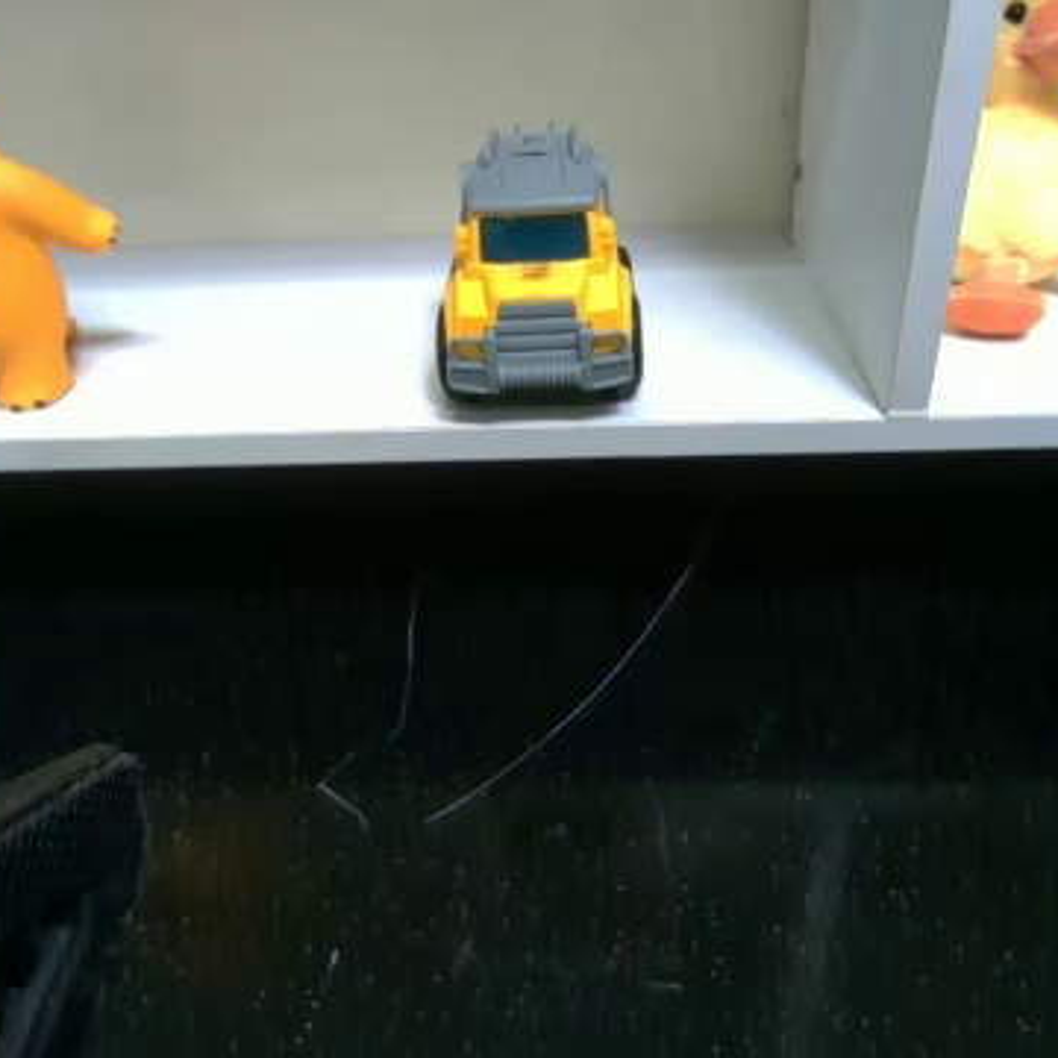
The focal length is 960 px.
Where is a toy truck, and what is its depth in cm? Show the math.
Location: (542, 310)
Opposite edges: (454, 264), (630, 264)
Span in pixels = 630 − 454 = 176 px
Real span ≈ 5.3 cm
Distance = focal length × real span / span in pixels = 960 × 5.3 / 176 = 28.9 cm
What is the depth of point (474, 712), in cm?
32.4
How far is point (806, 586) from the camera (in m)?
0.373
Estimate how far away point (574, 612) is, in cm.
36.6
